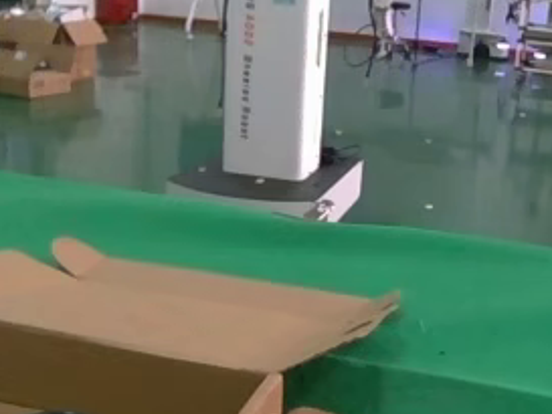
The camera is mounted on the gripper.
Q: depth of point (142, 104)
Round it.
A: It's about 191 inches away.
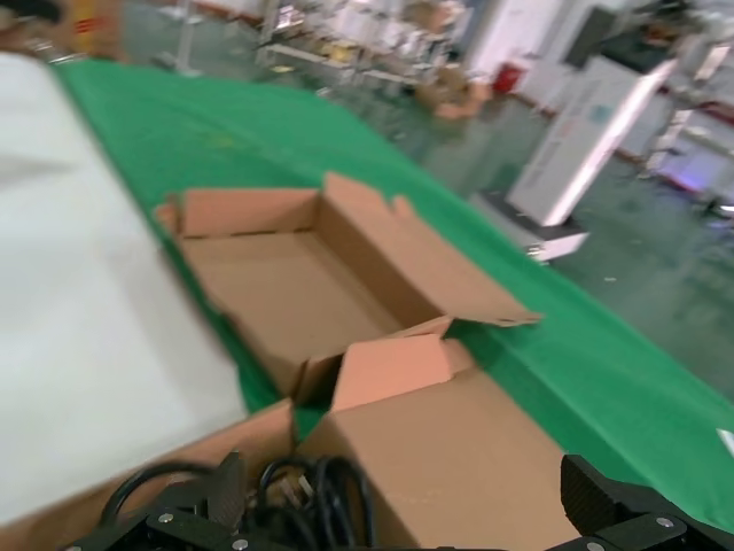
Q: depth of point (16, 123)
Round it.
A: It's about 22 inches away.
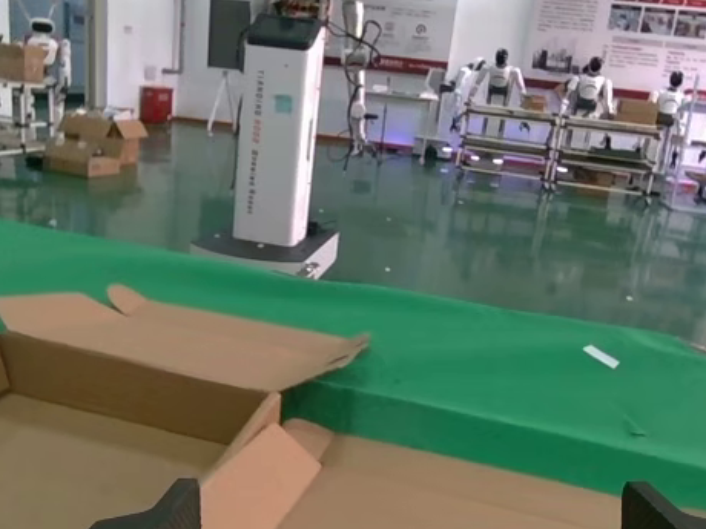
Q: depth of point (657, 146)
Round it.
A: It's about 221 inches away.
